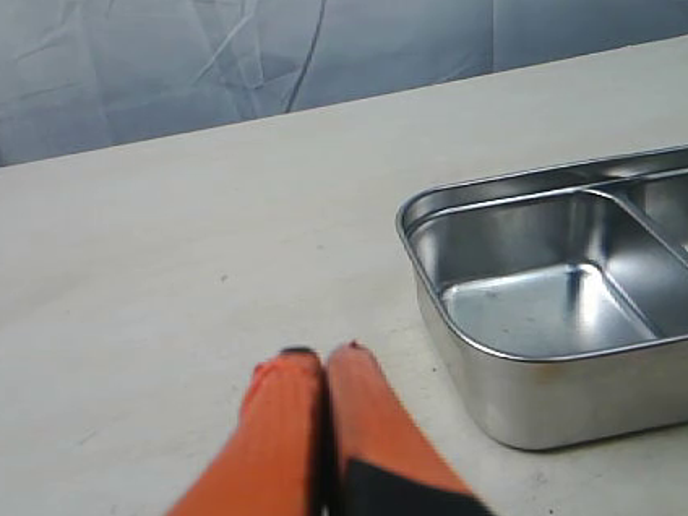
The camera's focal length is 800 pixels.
What's the straight distance from the point at 597,245 over to the lunch box at 575,395 in centimetres? Reply in plain English. -> The real-world distance between the point at 597,245 and the lunch box at 575,395 is approximately 14.3 cm.
What depth would a depth sensor at the camera report for the lunch box at 575,395 in centimetres? Reply in plain English. -> Measured from the camera, the lunch box at 575,395 is 33.1 cm away.
Quick one: depth of the point at 158,107 in centimetres? Reply in plain English. -> The picture puts the point at 158,107 at a depth of 70.6 cm.
How far does the point at 2,180 lie from the point of view of this shot in centimetres? Reply in plain English. -> The camera sees the point at 2,180 at a depth of 61.5 cm.
